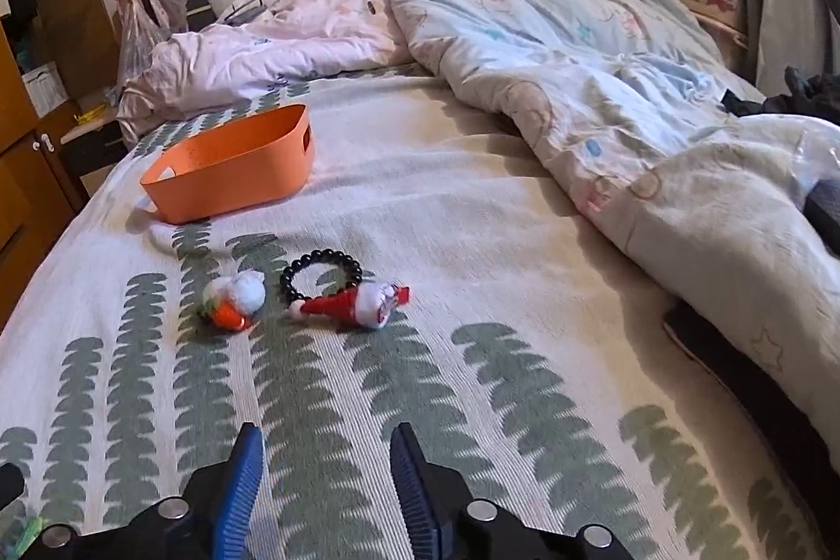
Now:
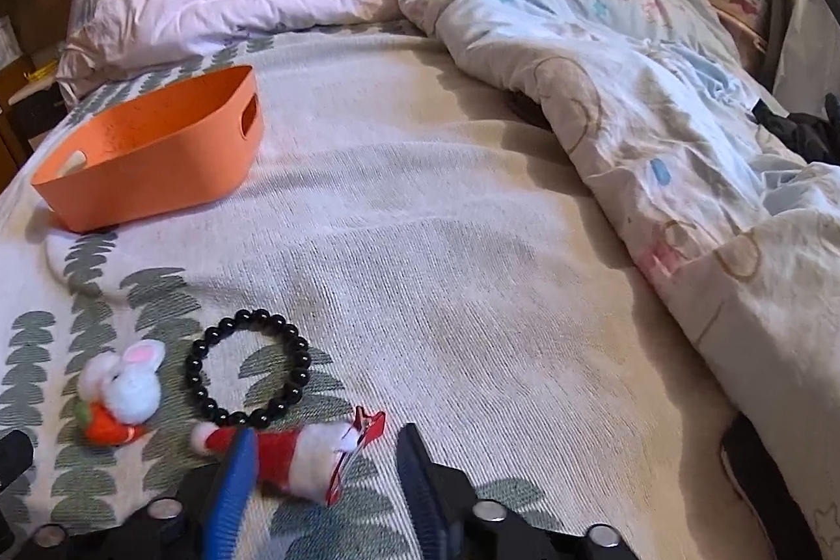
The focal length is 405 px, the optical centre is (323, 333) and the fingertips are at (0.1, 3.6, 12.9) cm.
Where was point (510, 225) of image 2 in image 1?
[487, 196]
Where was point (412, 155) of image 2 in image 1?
[419, 162]
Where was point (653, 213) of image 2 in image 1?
[586, 174]
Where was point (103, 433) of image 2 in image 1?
[224, 316]
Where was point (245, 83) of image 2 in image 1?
[303, 116]
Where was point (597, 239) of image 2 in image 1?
[553, 200]
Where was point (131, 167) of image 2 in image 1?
[220, 173]
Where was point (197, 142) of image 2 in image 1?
[276, 154]
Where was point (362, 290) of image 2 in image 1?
[390, 235]
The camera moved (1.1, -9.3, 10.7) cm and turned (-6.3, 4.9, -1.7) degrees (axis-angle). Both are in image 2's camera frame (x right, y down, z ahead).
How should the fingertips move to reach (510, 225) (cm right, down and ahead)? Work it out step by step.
Match in image 1: (487, 196)
Lens distortion: too large to triangulate
Estimated depth: about 22.5 cm
Right of the camera: about 11.6 cm
Down from the camera: about -6.7 cm
From the fingertips = (right, down, depth) - fingertips = (11.6, -6.7, 22.5) - (0.1, 3.6, 12.9) = (11.5, -10.3, 9.6) cm
Is that point where the fingertips would close? no
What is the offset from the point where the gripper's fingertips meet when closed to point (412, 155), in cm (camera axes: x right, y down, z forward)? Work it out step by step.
Match in image 1: (419, 162)
Lens distortion: too large to triangulate
Estimated depth: about 27.8 cm
Right of the camera: about 6.7 cm
Down from the camera: about -13.4 cm
From the fingertips = (right, down, depth) - fingertips = (6.7, -13.4, 27.8) - (0.1, 3.6, 12.9) = (6.6, -17.0, 14.9) cm
Is that point where the fingertips would close? no
